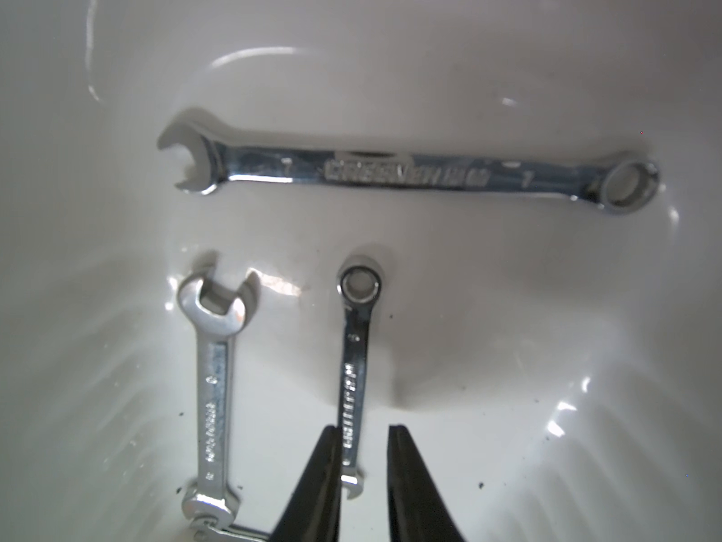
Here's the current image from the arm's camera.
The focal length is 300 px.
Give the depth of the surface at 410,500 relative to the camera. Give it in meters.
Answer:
0.066 m or so.
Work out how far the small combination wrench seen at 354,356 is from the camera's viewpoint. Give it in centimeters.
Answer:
Approximately 9.6 cm.
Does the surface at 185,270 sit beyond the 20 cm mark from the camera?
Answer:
No.
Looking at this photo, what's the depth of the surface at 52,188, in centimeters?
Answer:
7.0 cm from the camera.
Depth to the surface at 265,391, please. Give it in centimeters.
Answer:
Close to 10.6 cm.
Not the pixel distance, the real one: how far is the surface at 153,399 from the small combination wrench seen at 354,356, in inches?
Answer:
About 2.9 in, straight-line.
